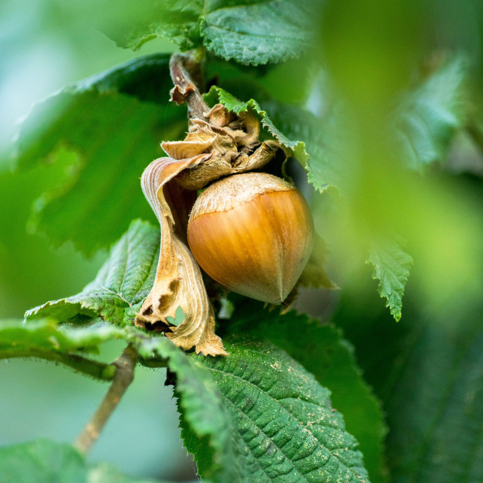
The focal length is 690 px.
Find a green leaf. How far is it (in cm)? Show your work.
Location: (101, 150)
Edge pixels: (53, 242), (149, 55)
Apparent size = √((149 - 53)² + (242 - 55)²) = 210 px
Physical size ≈ 4.1 cm
Distance = focal length × physical size / apparent size = 690 × 4.1 / 210 = 13.5 cm
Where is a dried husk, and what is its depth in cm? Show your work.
Location: (175, 201)
Edge pixels: (173, 341), (188, 59)
Apparent size = √((188 - 173)² + (341 - 59)²) = 282 px
Physical size ≈ 4.0 cm
Distance = focal length × physical size / apparent size = 690 × 4.0 / 282 = 9.8 cm
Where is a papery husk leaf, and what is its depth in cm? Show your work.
Location: (177, 265)
Edge pixels: (163, 158), (187, 348)
Apparent size = √((187 - 163)² + (348 - 158)²) = 192 px
Physical size ≈ 2.7 cm
Distance = focal length × physical size / apparent size = 690 × 2.7 / 192 = 9.7 cm
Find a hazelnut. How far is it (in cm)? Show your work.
Location: (252, 235)
Edge pixels: (213, 183), (291, 288)
Apparent size = √((291 - 213)² + (288 - 183)²) = 131 px
Physical size ≈ 1.8 cm
Distance = focal length × physical size / apparent size = 690 × 1.8 / 131 = 9.5 cm
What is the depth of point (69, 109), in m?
0.127
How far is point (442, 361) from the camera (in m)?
0.150
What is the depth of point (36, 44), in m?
0.155
